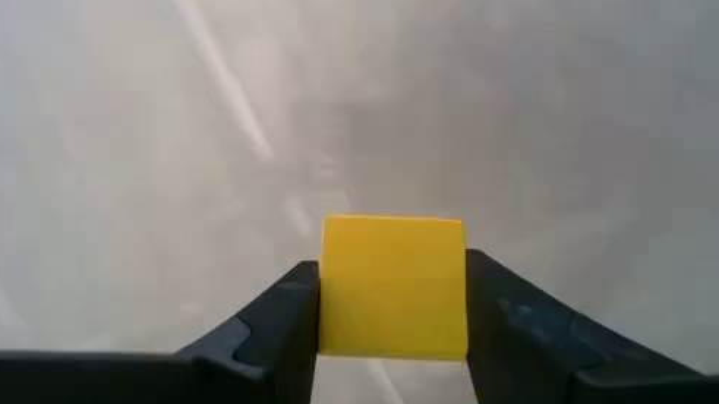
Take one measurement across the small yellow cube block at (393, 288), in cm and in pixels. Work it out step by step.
Real size ≈ 2.7 cm
Endpoints: (393, 217), (393, 359)
Size in pixels = 359 − 217 = 142 px
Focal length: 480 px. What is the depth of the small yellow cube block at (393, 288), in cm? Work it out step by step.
Distance = focal length × real size ÷ size in pixels = 480 × 2.7 ÷ 142 = 9.1 cm
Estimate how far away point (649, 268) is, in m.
0.145
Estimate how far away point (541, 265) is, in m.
0.151
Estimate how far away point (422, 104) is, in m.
0.144
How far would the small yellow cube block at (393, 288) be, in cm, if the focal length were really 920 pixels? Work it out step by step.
Distance = focal length × real size ÷ size in pixels = 920 × 2.7 ÷ 142 = 17.5 cm
